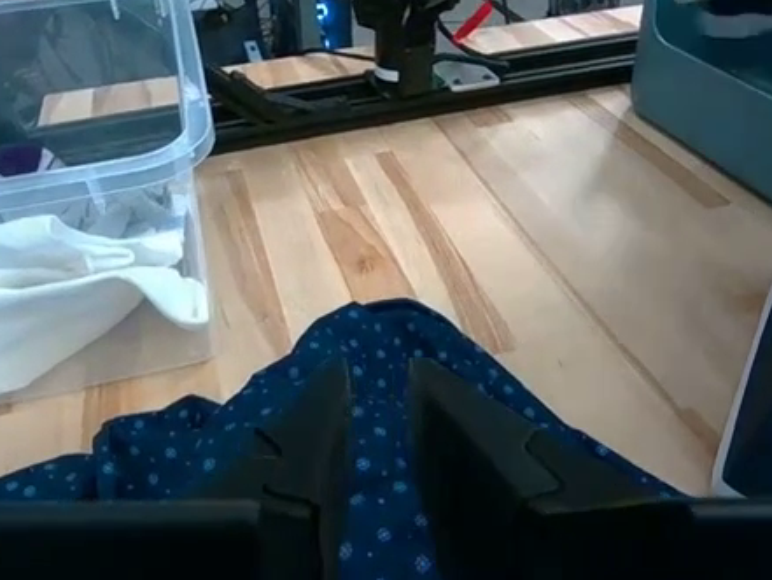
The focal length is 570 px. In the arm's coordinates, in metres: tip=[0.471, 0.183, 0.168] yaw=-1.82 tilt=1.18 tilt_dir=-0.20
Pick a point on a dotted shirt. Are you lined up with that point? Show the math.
Dotted shirt: pixel (378, 358)
Going straight down, the gripper lands at: (403, 569)
Gap right in the image ~ -0.003 m
Gap up in the image ~ 0.125 m
Image right, in the arm's axes = (cos(yaw), sin(yaw)) = (cos(-1.82), sin(-1.82)) = (-0.247, -0.969)
Image up, in the arm's axes = (-sin(yaw), cos(yaw)) = (0.969, -0.247)
Move = gap right * image right + gap up * image up = -0.003 * (-0.247, -0.969) + 0.125 * (0.969, -0.247) = (0.122, -0.028) m
Goal = tip + move = (0.471, 0.183) + (0.122, -0.028) = (0.593, 0.155) m
Length of the move = sqrt(0.122**2 + (-0.028)**2) = 0.125 m
Lined up (within 0.02 m)? 0.125 >= 0.02, so no
